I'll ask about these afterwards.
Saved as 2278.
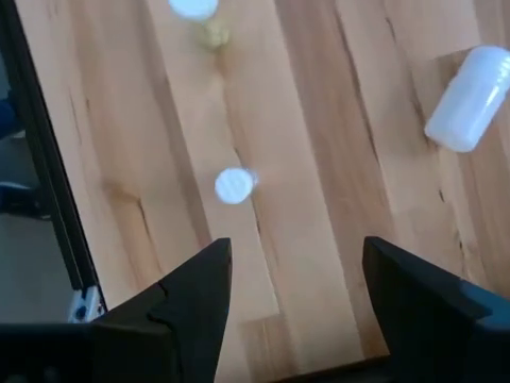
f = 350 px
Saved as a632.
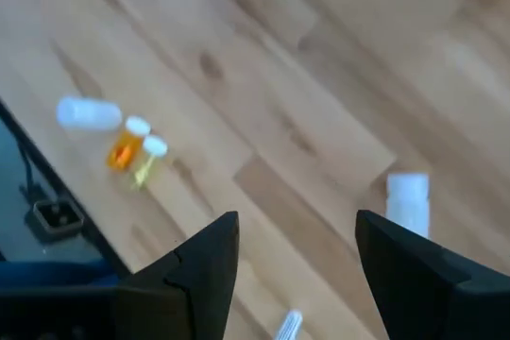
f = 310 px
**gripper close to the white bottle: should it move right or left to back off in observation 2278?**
Left.

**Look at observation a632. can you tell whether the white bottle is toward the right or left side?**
Left.

